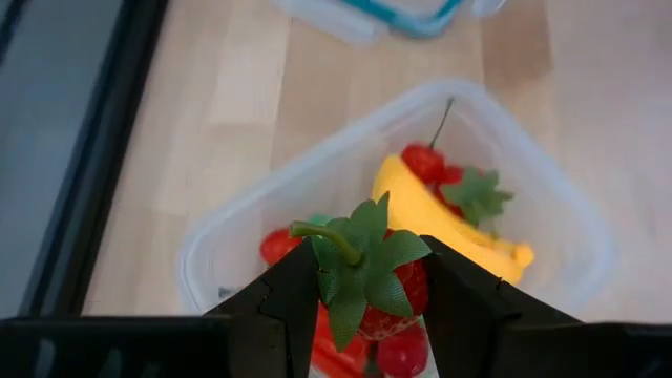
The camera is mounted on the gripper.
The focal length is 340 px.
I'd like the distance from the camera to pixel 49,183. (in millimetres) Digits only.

216

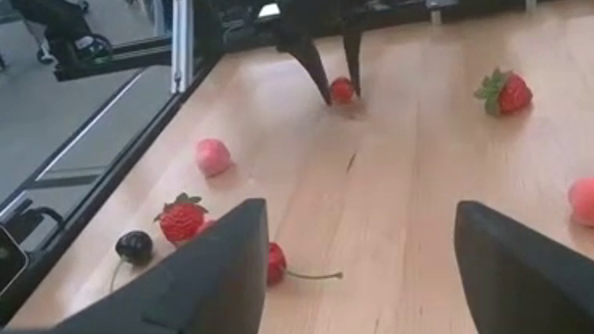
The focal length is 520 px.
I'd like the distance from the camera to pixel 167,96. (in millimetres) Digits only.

665

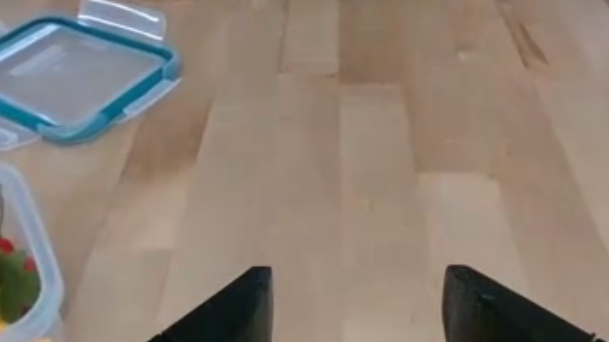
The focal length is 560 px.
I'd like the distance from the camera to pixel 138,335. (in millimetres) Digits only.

270

